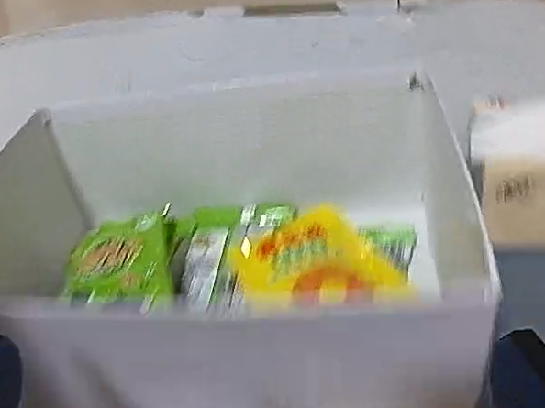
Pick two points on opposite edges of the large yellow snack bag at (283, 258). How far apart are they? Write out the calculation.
Physical size ≈ 9.1 cm
Endpoints: (230, 264), (374, 250)
Size in pixels = √((374 - 230)² + (264 - 250)²) = 145 px
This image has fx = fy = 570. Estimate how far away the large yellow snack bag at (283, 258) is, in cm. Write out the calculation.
Depth = focal length × physical size / size in pixels = 570 × 9.1 / 145 = 35.8 cm
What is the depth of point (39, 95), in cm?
61.6
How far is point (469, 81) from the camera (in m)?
0.470
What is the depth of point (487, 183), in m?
0.336
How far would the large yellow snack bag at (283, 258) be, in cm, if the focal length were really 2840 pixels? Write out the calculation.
Depth = focal length × physical size / size in pixels = 2840 × 9.1 / 145 = 178.2 cm
